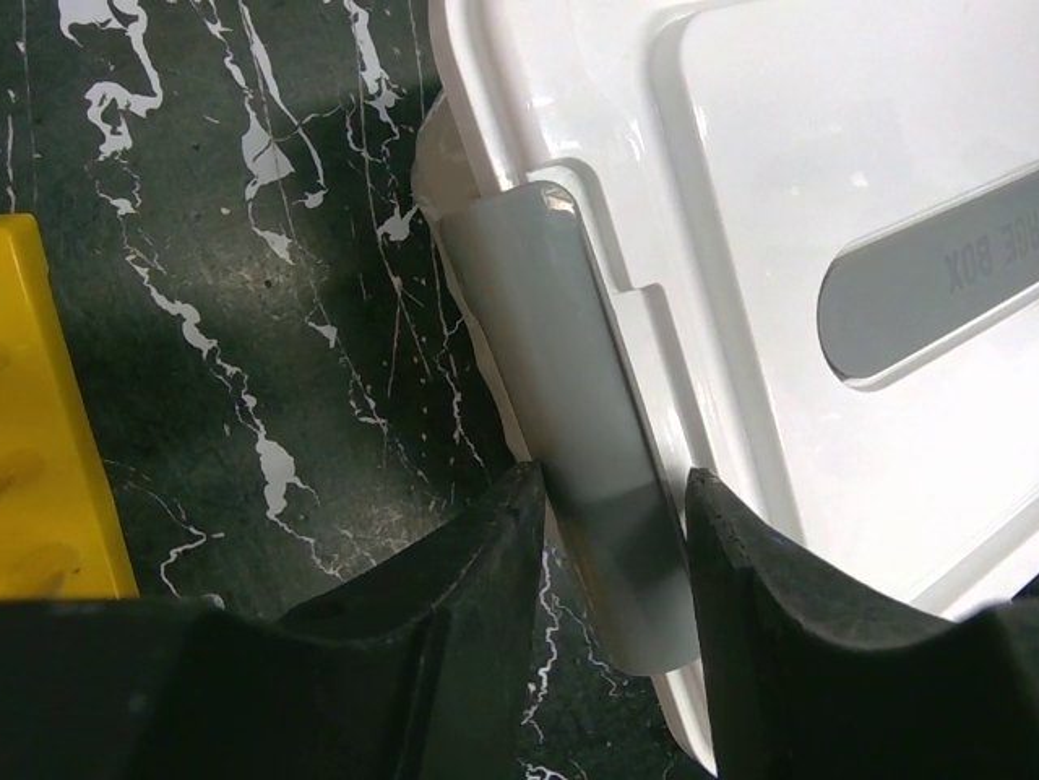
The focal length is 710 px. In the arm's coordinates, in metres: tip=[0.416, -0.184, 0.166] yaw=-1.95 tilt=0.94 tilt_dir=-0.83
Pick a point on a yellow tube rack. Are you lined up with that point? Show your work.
Yellow tube rack: pixel (13, 423)
Where the gripper would land, going straight down: (612, 480)
Error right in the picture ~ -0.123 m
Error up in the picture ~ 0.005 m
Picture right, in the arm's axes = (cos(yaw), sin(yaw)) = (cos(-1.95), sin(-1.95)) = (-0.370, -0.929)
Picture up, in the arm's axes = (-sin(yaw), cos(yaw)) = (0.929, -0.370)
Move = error right * picture right + error up * picture up = -0.123 * (-0.370, -0.929) + 0.005 * (0.929, -0.370) = (0.050, 0.112) m
Target = tip + move = (0.416, -0.184) + (0.050, 0.112) = (0.466, -0.072) m
Length of the move = sqrt(0.050**2 + 0.112**2) = 0.123 m
Lined up (within 0.02 m)? 0.123 >= 0.02, so no
